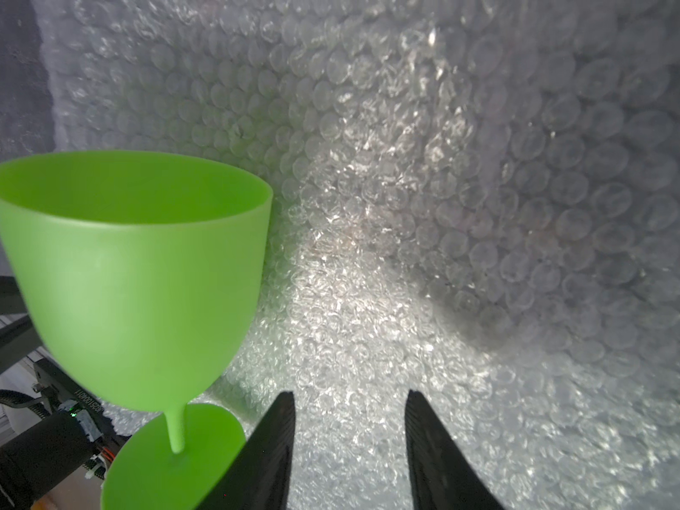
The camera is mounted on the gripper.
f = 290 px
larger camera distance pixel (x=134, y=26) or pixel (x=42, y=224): Pixel (x=134, y=26)
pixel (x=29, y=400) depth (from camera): 39.6 cm
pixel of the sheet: (x=467, y=176)
